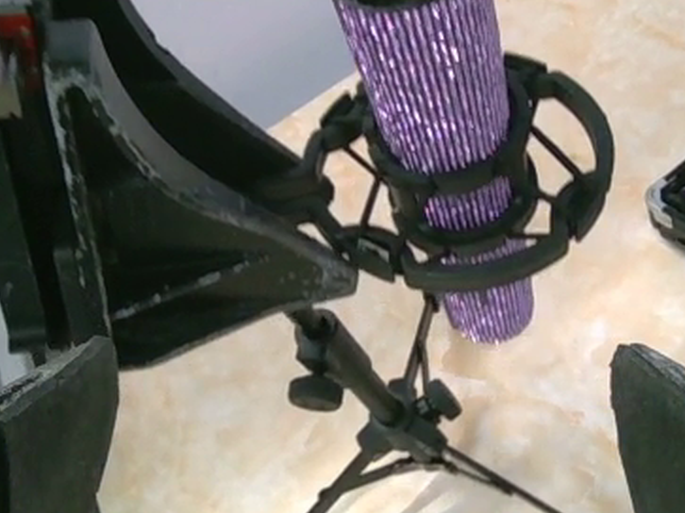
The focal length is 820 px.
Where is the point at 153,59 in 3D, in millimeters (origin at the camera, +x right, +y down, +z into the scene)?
(-55, -57, 241)

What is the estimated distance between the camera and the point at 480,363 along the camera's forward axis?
1.582 feet

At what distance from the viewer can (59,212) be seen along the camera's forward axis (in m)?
0.205

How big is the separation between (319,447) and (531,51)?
36.4cm

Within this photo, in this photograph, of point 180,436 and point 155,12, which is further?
point 155,12

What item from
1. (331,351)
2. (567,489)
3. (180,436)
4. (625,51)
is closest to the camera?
(331,351)

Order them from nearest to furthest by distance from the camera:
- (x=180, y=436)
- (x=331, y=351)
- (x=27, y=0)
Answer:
(x=27, y=0) < (x=331, y=351) < (x=180, y=436)

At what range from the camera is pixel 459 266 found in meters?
0.237

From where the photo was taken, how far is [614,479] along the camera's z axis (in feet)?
1.329

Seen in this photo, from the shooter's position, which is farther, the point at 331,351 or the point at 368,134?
the point at 331,351

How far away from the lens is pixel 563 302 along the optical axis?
0.486m

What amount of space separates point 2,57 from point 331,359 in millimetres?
181

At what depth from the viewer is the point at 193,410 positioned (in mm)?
550

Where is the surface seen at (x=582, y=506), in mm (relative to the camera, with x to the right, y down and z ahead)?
(120, 125, 403)

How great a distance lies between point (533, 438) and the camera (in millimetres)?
438

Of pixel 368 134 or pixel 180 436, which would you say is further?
pixel 180 436

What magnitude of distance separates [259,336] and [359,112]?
32.1 cm

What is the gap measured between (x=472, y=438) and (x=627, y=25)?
1.200ft

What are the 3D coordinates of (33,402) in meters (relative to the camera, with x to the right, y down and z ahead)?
(-0.042, 0.020, 0.113)

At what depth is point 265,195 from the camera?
0.895 feet

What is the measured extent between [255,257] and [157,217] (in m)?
0.032

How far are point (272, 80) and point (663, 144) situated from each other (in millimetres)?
373

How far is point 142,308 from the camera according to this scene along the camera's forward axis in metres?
0.232
